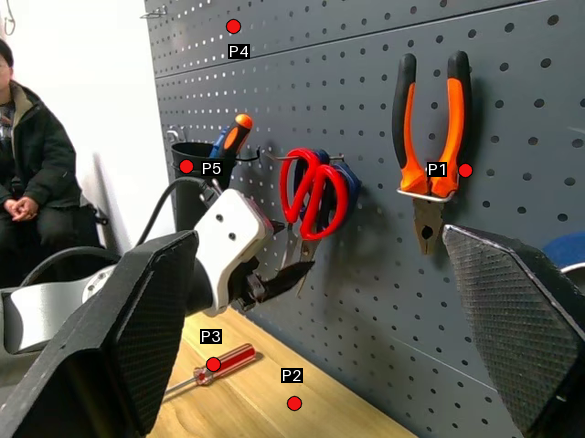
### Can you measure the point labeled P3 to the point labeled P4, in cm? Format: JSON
{"answer_cm": 43.9}

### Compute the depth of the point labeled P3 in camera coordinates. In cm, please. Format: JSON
{"answer_cm": 46.9}

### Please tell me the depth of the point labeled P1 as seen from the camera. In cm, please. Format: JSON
{"answer_cm": 27.6}

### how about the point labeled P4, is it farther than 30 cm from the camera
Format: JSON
{"answer": true}

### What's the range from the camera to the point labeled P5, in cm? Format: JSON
{"answer_cm": 42.4}

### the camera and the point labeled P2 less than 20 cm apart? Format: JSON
{"answer": false}

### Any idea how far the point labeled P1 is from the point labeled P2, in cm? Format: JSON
{"answer_cm": 32.3}

